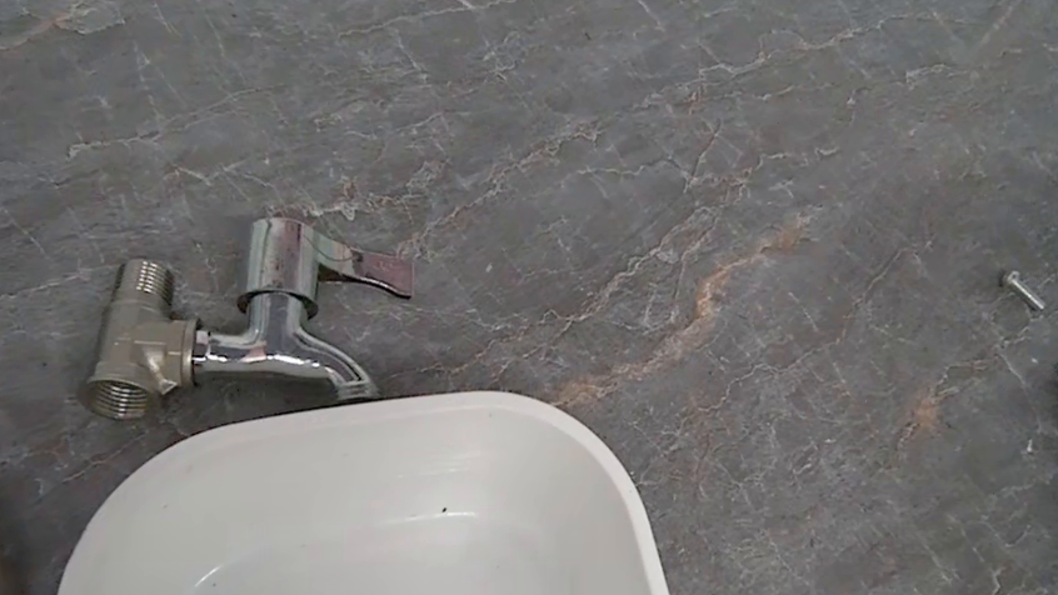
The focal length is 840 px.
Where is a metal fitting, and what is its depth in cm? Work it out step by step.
Position in the image: (141, 343)
Edge pixels: (127, 419), (170, 270)
Apparent size = sqrt((170 - 127)^2 + (419 - 270)^2) = 155 px
True size ≈ 5.4 cm
Depth = focal length * true size / apparent size = 840 * 5.4 / 155 = 29.3 cm
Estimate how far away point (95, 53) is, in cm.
36.2
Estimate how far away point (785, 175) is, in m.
0.430
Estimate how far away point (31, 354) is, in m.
0.300
